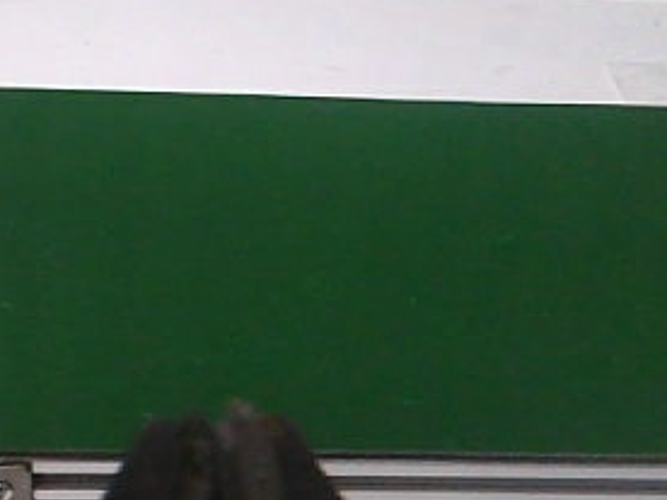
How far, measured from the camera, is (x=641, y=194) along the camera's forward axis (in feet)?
1.34

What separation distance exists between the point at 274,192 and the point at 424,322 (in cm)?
6.8

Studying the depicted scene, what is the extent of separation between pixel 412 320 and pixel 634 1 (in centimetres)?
32.6

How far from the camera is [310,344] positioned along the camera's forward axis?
341mm

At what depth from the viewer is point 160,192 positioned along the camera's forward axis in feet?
1.23

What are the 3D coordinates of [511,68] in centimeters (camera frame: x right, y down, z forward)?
(8.2, -8.5, 56.3)

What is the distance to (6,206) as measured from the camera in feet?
1.19

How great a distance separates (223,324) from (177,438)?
9.19 inches

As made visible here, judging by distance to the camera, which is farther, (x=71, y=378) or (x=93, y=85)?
(x=93, y=85)

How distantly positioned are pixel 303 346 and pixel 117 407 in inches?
2.25

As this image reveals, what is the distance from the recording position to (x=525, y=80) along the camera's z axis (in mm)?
559

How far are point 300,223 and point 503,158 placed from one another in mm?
80

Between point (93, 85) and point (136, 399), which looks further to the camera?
point (93, 85)

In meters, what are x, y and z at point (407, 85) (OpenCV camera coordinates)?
(0.033, -0.075, 0.545)

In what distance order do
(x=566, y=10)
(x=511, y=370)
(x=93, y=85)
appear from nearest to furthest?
(x=511, y=370), (x=93, y=85), (x=566, y=10)

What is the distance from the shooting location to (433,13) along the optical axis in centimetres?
58.6

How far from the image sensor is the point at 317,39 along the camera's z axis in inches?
22.04

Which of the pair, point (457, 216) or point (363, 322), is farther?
point (457, 216)

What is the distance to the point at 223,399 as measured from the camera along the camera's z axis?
0.32 meters

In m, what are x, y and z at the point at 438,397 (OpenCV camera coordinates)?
(0.029, 0.041, 0.334)

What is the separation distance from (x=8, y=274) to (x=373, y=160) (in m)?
0.13

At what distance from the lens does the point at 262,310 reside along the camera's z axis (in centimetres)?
34.7

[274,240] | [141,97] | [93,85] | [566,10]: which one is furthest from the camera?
[566,10]
